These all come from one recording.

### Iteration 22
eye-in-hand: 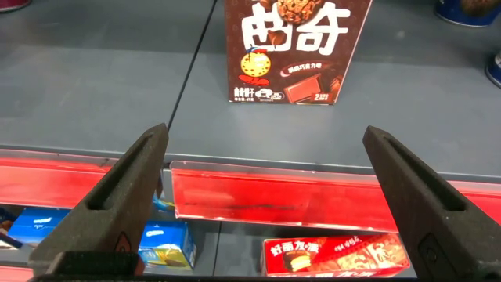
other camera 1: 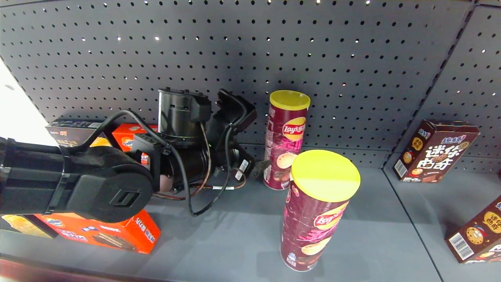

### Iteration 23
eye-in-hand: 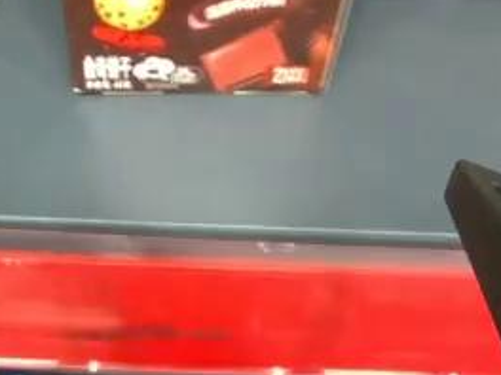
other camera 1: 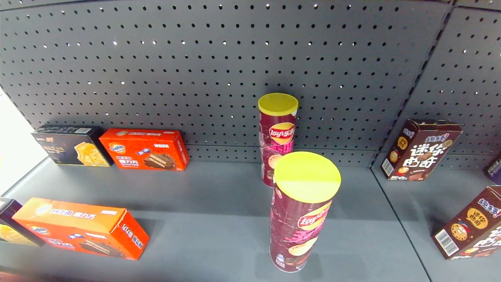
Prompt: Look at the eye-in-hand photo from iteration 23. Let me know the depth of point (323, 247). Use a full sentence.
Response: From where the picture was taken, point (323, 247) is about 0.180 metres away.

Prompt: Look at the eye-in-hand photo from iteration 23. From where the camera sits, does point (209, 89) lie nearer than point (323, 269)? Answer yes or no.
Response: No.

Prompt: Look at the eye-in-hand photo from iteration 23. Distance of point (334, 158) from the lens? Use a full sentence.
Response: The camera sees point (334, 158) at a depth of 0.211 metres.

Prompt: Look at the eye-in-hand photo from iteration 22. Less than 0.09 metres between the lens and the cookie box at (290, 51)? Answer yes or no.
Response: No.

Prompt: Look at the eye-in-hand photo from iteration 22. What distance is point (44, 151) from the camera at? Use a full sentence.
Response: The depth of point (44, 151) is 0.187 metres.

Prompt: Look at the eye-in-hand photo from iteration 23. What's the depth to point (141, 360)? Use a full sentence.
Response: Point (141, 360) appears at a camera distance of 0.190 metres.

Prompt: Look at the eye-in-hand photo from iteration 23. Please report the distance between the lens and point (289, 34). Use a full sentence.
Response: Measured from the camera, point (289, 34) is 0.207 metres away.

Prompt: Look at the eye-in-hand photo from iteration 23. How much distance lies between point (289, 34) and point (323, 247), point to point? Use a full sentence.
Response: A string stretched from point (289, 34) to point (323, 247) would measure 0.072 metres.

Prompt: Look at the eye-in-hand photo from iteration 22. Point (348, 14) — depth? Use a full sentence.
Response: The camera sees point (348, 14) at a depth of 0.158 metres.

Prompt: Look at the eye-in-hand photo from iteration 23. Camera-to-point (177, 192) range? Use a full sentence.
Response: As far as I can tell, point (177, 192) is 0.195 metres from the camera.

